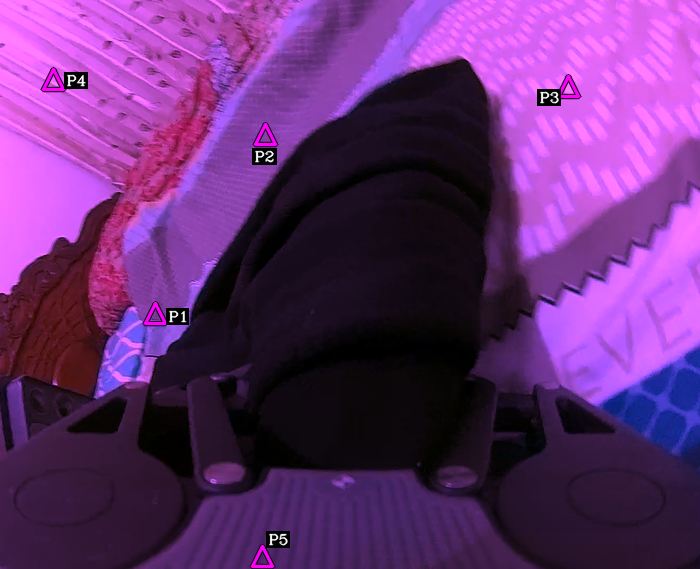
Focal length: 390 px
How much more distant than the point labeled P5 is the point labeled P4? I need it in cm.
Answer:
About 97.0 cm further away.
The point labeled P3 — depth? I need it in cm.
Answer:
13.7 cm.
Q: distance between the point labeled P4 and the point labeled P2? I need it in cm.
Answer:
I get 117.7 cm.
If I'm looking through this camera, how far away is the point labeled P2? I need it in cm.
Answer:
Depth: 61.6 cm.
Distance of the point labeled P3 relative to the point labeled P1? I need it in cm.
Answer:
Somewhere around 93.1 cm.
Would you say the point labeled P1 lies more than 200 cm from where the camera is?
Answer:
No.
